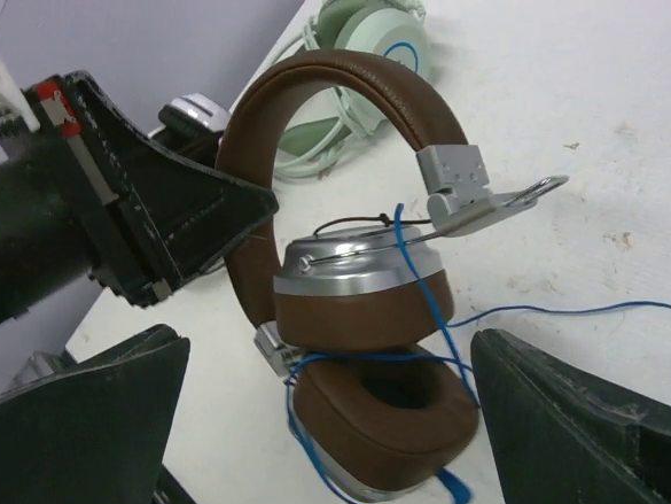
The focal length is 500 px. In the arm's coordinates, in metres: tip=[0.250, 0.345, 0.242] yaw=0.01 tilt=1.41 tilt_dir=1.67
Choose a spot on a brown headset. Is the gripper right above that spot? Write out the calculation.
Brown headset: pixel (389, 442)
Spot straight below the gripper: (422, 399)
Offset right in the picture ≈ -0.005 m
Offset up in the picture ≈ -0.021 m
Picture right, in the arm's axes = (cos(yaw), sin(yaw)) = (cos(0.01), sin(0.01)) = (1.000, 0.010)
Picture up, in the arm's axes = (-sin(yaw), cos(yaw)) = (-0.010, 1.000)
Move = offset right × picture right + offset up × picture up = -0.005 × (1.000, 0.010) + (-0.021) × (-0.010, 1.000) = (-0.005, -0.021) m
Target = tip + move = (0.250, 0.345) + (-0.005, -0.021) = (0.245, 0.324) m
Length of the move = √((-0.005)² + (-0.021)²) = 0.022 m
Lined up (within 0.02 m)? 0.022 ≥ 0.02, so no
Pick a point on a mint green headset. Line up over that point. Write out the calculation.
Mint green headset: pixel (366, 25)
Spot straight below the gripper: (422, 399)
Offset right in the picture ≈ -0.041 m
Offset up in the picture ≈ 0.353 m
Picture right, in the arm's axes = (cos(yaw), sin(yaw)) = (cos(0.01), sin(0.01)) = (1.000, 0.010)
Picture up, in the arm's axes = (-sin(yaw), cos(yaw)) = (-0.010, 1.000)
Move = offset right × picture right + offset up × picture up = -0.041 × (1.000, 0.010) + 0.353 × (-0.010, 1.000) = (-0.045, 0.353) m
Target = tip + move = (0.250, 0.345) + (-0.045, 0.353) = (0.205, 0.698) m
Length of the move = √((-0.045)² + 0.353²) = 0.356 m
Lined up already (within 0.02 m)? 0.356 ≥ 0.02, so no
